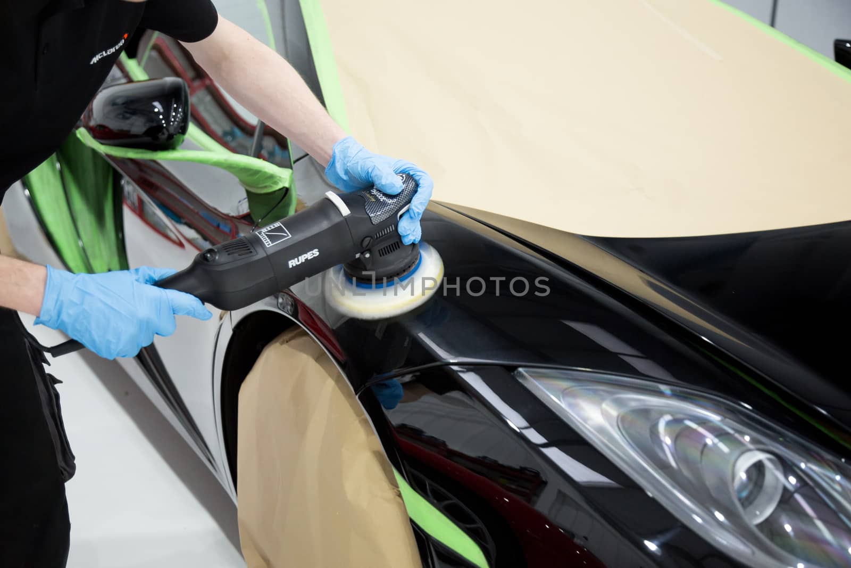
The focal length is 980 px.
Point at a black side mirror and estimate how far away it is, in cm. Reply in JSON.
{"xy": [140, 114], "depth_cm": 161.8}
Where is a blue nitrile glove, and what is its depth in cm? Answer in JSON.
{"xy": [114, 309], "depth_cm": 138.0}
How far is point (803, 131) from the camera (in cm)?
209.0
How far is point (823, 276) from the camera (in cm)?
145.9
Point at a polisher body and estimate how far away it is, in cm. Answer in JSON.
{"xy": [305, 250], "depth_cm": 135.2}
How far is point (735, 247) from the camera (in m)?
1.56
